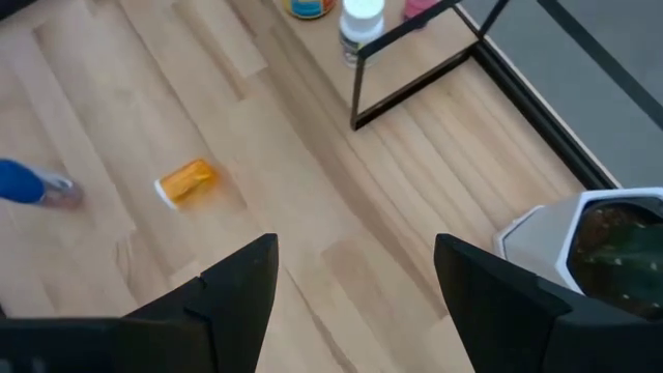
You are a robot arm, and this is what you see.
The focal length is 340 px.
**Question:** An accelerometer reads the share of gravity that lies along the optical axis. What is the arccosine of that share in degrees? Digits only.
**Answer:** 12

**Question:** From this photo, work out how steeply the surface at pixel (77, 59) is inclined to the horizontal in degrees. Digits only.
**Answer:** 0

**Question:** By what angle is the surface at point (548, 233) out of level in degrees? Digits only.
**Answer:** 87

